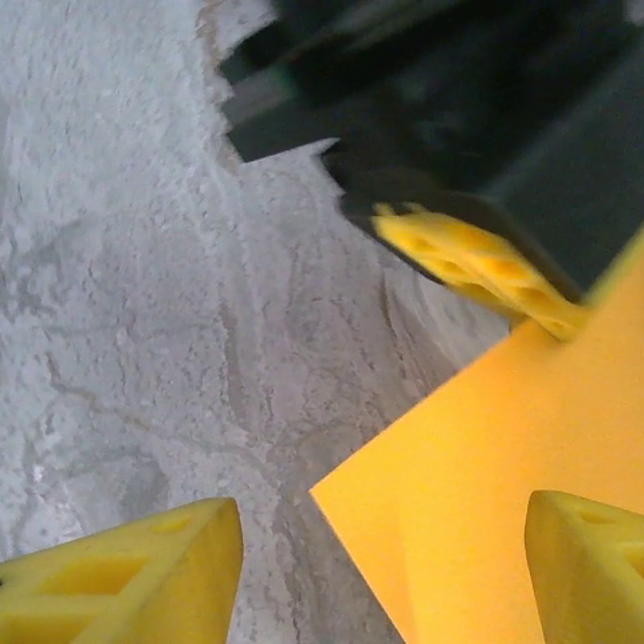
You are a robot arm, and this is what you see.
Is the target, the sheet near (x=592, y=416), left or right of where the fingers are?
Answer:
right
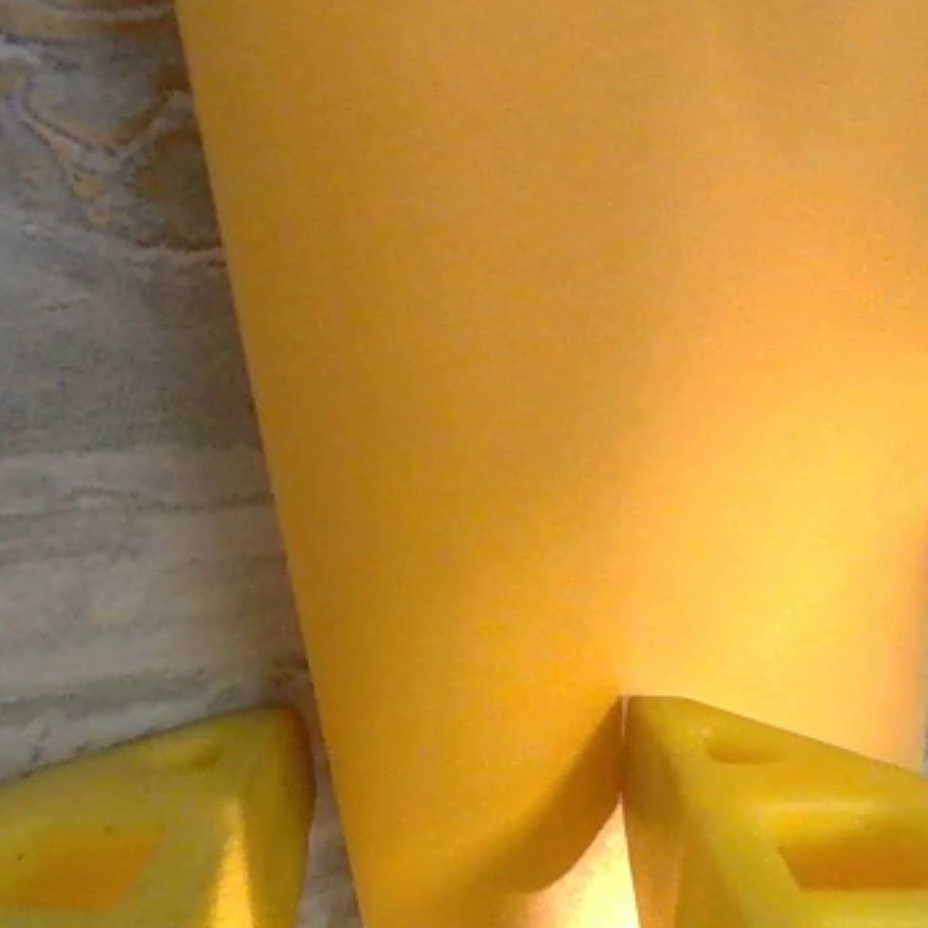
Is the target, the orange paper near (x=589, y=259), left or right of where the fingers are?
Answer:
right
